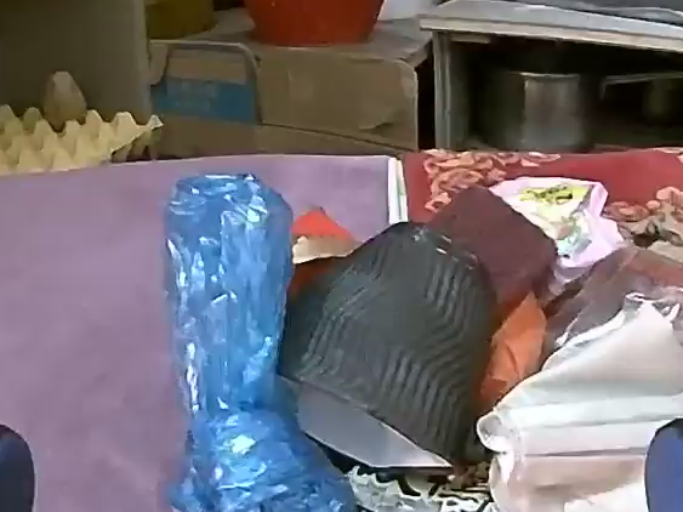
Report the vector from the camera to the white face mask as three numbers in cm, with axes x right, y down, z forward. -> [7.8, 6.5, 21.3]
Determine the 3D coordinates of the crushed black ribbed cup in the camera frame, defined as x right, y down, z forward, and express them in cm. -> [2.1, 3.8, 24.6]
